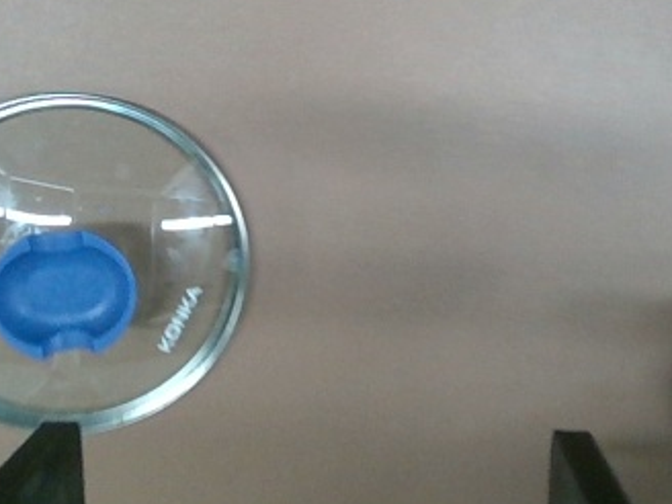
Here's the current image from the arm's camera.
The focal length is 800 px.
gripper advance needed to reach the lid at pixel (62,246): 18.6 centimeters
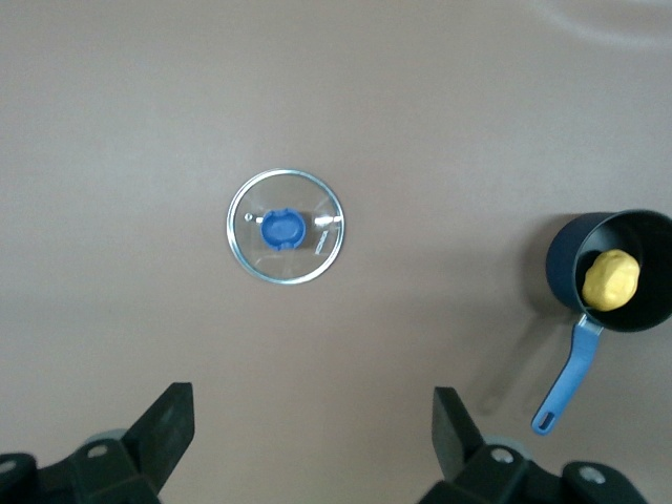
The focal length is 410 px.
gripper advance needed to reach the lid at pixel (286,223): 40.2 centimeters
